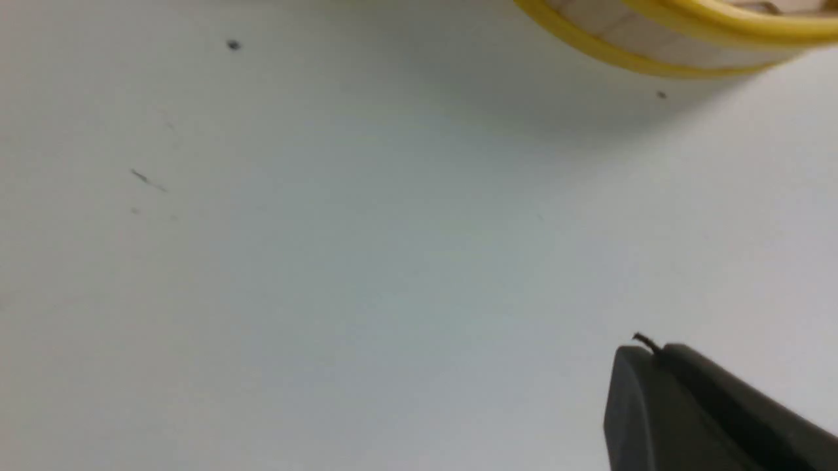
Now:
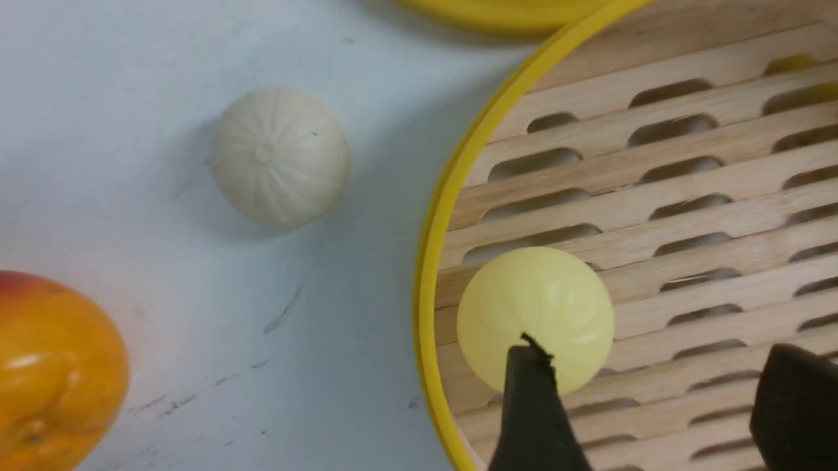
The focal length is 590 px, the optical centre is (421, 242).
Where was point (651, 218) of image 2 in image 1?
out of view
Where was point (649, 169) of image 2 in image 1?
out of view
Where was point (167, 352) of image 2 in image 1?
out of view
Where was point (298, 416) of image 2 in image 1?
out of view
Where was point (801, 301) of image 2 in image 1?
out of view
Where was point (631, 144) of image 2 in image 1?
out of view
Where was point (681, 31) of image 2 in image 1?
out of view
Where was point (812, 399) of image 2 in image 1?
on the gripper
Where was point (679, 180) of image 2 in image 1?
out of view
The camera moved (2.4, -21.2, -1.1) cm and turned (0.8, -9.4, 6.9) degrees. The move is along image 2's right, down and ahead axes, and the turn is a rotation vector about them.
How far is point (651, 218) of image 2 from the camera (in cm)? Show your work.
Same point in image 1: out of view, so can't triangulate
Estimated depth ≈ 21.5 cm
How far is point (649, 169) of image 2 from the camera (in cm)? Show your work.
Same point in image 1: out of view, so can't triangulate
Estimated depth ≈ 21.2 cm
